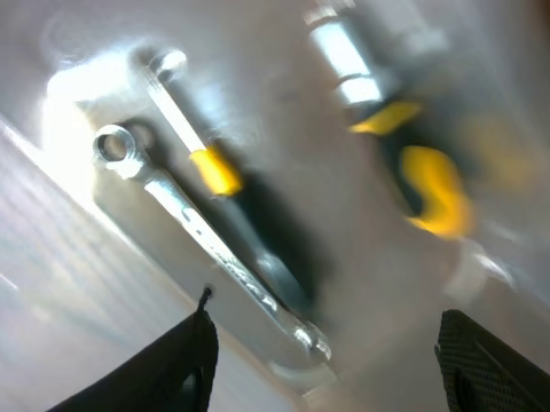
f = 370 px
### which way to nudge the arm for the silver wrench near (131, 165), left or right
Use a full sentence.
To center on the silver wrench near (131, 165), the arm must translate left.

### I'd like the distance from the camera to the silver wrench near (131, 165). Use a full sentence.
The silver wrench near (131, 165) appears at a camera distance of 17.5 cm.

